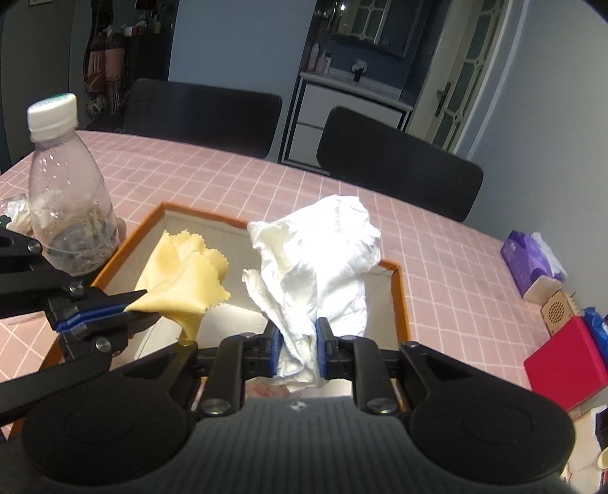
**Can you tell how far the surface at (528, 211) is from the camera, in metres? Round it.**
around 0.55 m

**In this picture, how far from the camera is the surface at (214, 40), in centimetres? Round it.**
around 134 cm

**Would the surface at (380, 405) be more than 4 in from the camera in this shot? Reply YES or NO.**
NO

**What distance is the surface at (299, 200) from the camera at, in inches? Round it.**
around 18 in

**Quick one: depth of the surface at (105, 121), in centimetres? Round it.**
around 203 cm

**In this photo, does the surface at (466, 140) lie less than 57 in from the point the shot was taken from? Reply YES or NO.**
YES

